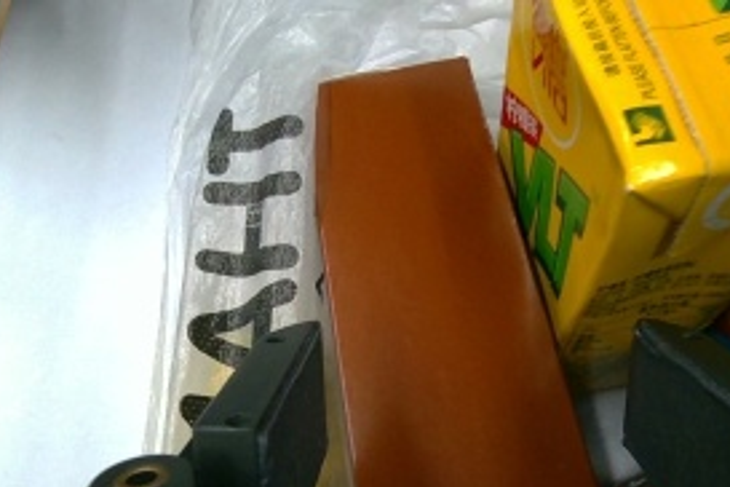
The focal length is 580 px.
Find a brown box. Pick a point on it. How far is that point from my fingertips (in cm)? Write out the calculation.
Where the fingertips would meet: pixel (473, 365), depth ~ 11.2 cm
Brown box: pixel (437, 333), depth ~ 12.9 cm
Forward = object depth - fingertip depth = 12.9 - 11.2 = 1.7 cm
Right of the fingertips ~ -0.7 cm
Down from the fingertips ~ -0.6 cm
Distance = sqrt(forward**2 + right**2 + down**2) = sqrt(1.7**2 + (-0.7)**2 + (-0.6)**2) = 1.9 cm
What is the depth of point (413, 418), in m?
0.122
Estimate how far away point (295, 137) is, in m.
0.138
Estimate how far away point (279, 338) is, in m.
0.094
